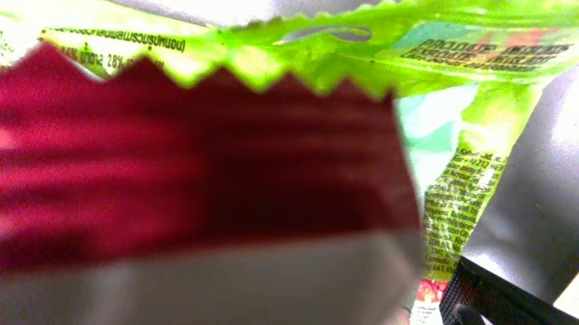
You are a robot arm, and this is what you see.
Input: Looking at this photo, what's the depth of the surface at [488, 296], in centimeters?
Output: Depth: 6.9 centimeters.
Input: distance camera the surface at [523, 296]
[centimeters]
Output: Its depth is about 6.4 centimeters.
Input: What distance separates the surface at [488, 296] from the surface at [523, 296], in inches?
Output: 0.3 inches
